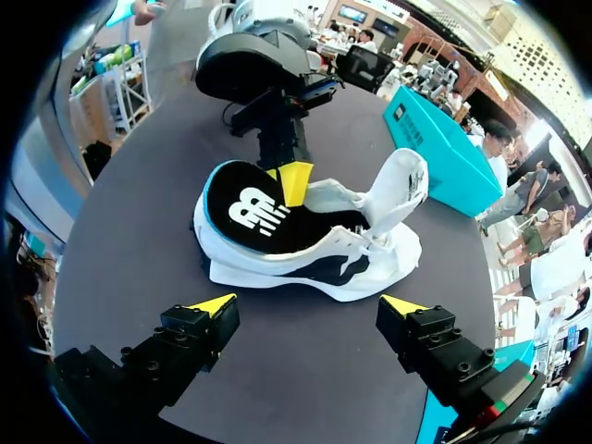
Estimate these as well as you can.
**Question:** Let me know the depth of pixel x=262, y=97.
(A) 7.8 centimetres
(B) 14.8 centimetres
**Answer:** (B) 14.8 centimetres

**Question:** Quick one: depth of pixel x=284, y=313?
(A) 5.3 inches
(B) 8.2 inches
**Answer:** (B) 8.2 inches

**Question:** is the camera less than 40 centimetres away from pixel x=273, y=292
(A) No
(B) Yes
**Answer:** (B) Yes

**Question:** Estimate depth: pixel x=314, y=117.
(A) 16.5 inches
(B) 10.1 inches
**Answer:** (A) 16.5 inches

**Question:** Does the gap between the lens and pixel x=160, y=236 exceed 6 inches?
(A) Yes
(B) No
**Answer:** (A) Yes

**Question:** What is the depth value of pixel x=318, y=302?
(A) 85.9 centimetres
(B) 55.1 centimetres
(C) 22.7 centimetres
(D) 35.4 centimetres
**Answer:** (C) 22.7 centimetres

